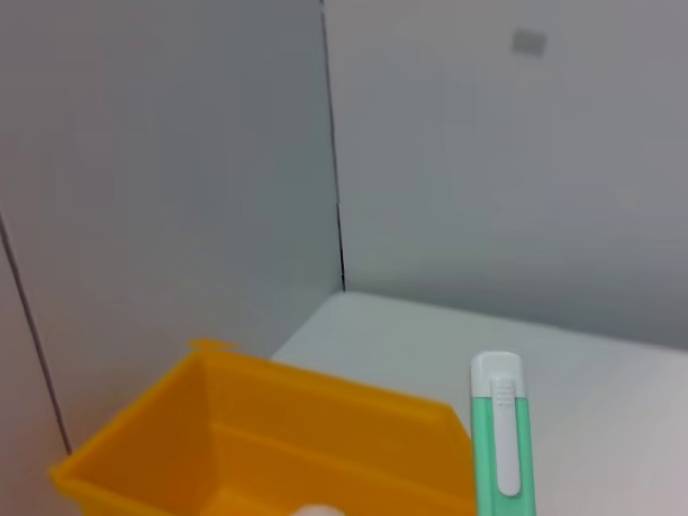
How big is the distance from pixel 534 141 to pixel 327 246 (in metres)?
0.246

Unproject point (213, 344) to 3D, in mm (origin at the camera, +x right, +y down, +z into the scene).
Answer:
(-106, 70, 554)

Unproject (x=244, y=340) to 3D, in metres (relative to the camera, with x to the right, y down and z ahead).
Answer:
(-0.092, 0.076, 0.634)

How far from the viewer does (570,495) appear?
49.6 cm

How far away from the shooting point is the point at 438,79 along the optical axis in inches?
27.47

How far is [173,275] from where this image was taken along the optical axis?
52.8cm

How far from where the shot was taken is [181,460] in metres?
0.462

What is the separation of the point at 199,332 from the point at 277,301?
0.125 meters

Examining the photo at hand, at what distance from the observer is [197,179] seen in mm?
538

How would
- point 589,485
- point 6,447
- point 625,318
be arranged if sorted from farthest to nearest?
point 625,318, point 589,485, point 6,447

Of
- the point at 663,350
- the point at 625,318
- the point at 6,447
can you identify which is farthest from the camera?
the point at 625,318

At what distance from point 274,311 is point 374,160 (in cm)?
20.5

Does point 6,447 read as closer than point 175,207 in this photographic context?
Yes

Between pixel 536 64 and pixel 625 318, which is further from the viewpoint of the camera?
pixel 625 318

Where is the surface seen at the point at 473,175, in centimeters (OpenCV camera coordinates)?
(13.8, -8.7, 73.1)

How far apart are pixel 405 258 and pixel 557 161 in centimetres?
19.7

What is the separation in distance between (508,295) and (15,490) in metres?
0.536

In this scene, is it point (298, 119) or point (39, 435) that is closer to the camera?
point (39, 435)

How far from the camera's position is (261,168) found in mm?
622

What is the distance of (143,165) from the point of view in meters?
0.482

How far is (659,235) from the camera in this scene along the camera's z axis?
2.312ft

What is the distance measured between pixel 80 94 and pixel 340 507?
1.034ft

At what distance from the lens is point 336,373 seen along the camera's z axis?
64.9 cm
